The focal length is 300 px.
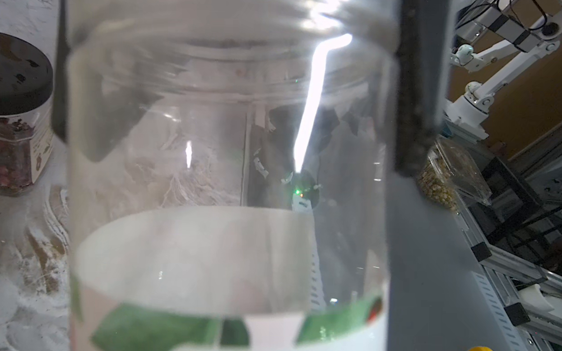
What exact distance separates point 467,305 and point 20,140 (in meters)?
0.67

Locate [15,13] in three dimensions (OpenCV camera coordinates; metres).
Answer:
(-0.422, -0.243, 0.408)

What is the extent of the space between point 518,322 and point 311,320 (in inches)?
27.69

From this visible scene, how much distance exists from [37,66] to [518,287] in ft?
2.85

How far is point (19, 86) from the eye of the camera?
0.20 meters

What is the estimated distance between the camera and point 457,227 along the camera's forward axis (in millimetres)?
750

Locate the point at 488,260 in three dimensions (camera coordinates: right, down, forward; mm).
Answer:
(391, 154, 688)

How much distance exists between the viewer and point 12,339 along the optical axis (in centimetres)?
19.9

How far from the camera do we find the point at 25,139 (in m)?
0.22

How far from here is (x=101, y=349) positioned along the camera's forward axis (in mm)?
50

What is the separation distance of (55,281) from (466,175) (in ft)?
2.67

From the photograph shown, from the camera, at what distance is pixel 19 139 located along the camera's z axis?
0.704 feet

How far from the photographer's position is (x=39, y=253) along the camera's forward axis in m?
0.24

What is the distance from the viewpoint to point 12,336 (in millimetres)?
200

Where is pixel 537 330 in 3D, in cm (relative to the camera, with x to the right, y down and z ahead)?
(42.7, 24.7, 62.5)

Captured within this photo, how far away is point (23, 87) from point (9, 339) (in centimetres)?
18.3

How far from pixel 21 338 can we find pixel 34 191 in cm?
13.3

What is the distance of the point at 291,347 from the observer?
5.5 centimetres
